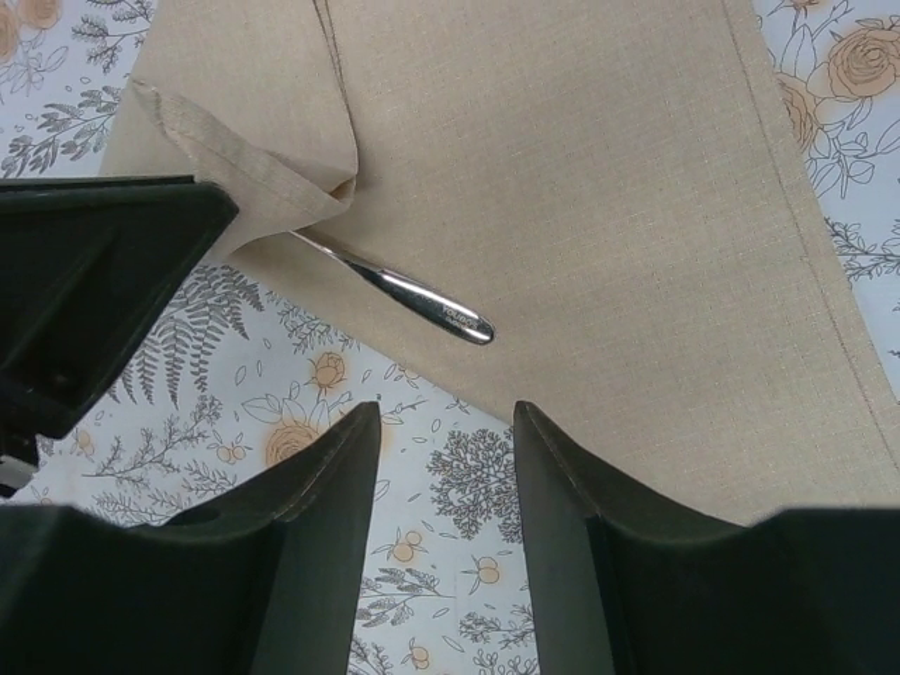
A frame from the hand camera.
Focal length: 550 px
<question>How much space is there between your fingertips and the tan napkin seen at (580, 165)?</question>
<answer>around 6.0 inches</answer>
